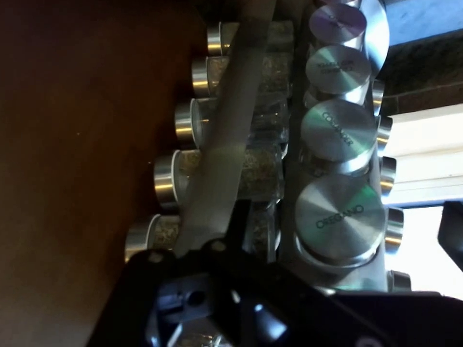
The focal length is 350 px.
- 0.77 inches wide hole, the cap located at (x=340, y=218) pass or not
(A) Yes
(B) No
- B
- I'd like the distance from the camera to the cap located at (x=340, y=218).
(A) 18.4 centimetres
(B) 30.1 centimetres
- A
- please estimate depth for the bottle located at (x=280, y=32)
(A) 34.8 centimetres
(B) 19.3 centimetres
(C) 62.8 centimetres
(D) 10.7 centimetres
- A
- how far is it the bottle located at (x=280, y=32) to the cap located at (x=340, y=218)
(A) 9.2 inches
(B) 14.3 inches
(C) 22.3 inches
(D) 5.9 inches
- A
